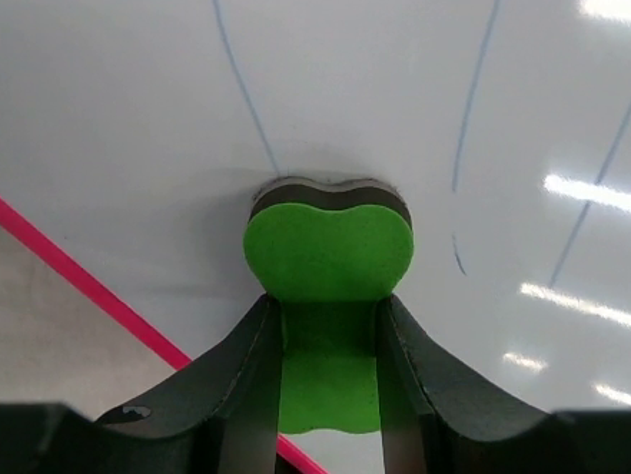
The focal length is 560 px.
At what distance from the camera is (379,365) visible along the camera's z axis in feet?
0.423

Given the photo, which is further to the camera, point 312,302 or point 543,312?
point 543,312

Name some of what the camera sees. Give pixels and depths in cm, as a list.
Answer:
- board [477, 19]: 12.0 cm
- green bone-shaped eraser [329, 255]: 12.9 cm

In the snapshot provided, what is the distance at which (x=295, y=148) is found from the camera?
0.436ft

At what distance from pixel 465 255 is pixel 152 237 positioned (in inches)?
3.18

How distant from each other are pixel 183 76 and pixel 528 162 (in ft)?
0.275

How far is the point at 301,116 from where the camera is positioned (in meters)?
0.129

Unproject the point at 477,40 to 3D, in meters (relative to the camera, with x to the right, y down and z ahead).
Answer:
(0.036, -0.043, 0.123)

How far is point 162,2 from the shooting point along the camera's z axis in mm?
117

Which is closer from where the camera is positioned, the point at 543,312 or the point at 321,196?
the point at 321,196

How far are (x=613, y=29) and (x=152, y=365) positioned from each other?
163 mm

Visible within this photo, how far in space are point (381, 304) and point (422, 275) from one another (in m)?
0.022

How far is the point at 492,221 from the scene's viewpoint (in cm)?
14.3

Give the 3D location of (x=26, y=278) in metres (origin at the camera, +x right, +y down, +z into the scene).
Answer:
(-0.087, 0.012, 0.171)

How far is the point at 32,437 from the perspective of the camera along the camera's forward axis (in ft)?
0.112

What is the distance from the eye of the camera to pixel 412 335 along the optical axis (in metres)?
0.112

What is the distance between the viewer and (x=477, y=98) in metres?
0.129

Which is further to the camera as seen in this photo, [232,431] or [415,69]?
[415,69]
